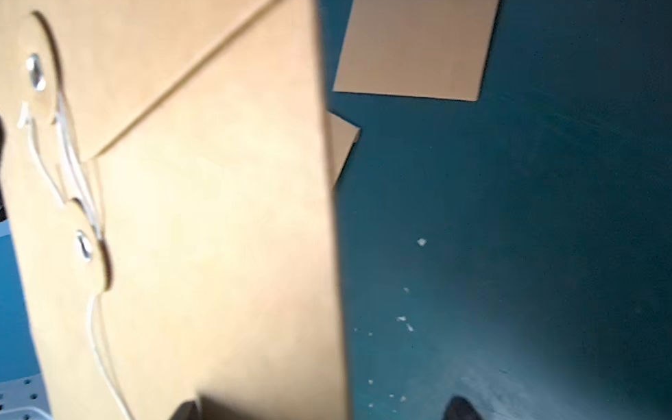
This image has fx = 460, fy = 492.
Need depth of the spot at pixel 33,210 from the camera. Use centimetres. 15.3 centimetres
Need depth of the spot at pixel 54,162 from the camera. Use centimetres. 12.6 centimetres
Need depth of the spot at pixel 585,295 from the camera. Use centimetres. 28.7 centimetres
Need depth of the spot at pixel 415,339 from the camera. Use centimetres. 37.1 centimetres
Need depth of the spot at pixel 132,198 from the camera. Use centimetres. 9.8 centimetres
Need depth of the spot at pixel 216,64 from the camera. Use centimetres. 6.5 centimetres
